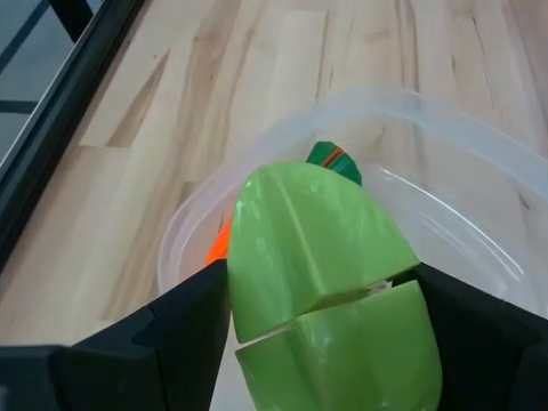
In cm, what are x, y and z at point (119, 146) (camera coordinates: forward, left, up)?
(25.9, 10.8, 4.1)

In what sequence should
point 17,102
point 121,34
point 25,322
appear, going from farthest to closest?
point 17,102
point 121,34
point 25,322

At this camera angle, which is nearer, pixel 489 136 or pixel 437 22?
pixel 489 136

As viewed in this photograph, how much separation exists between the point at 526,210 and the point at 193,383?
202 millimetres

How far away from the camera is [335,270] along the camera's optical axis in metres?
0.081

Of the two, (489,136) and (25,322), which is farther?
(489,136)

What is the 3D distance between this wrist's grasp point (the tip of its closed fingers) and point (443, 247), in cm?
11.3

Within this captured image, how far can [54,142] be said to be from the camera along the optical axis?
25.6 cm

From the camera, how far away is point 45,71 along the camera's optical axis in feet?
5.389

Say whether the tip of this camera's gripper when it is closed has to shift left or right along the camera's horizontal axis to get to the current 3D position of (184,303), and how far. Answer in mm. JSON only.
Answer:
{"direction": "left", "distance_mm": 29}

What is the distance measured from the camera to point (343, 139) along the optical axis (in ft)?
0.771

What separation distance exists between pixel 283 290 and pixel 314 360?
0.053 ft

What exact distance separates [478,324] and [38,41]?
220.8cm

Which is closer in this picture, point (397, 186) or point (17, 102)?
point (397, 186)

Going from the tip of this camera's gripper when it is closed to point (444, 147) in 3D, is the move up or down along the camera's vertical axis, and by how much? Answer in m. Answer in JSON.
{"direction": "up", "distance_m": 0.056}

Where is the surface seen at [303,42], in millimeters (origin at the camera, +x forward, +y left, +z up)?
(298, -23, 131)

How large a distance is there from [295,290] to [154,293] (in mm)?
140

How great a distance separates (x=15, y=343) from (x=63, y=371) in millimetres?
202

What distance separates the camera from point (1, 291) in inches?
8.24

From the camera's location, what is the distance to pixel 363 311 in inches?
3.06

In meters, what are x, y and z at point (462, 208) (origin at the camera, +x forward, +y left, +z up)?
(0.203, -0.105, -0.002)

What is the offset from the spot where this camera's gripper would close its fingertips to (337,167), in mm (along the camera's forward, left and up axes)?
(74, -20, 39)

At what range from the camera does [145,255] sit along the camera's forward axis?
213 millimetres

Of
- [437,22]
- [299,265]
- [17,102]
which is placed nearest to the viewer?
[299,265]

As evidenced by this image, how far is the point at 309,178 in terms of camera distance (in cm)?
9.8

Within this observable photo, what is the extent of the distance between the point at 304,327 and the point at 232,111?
0.701 ft

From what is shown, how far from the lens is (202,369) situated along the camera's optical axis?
0.079 meters
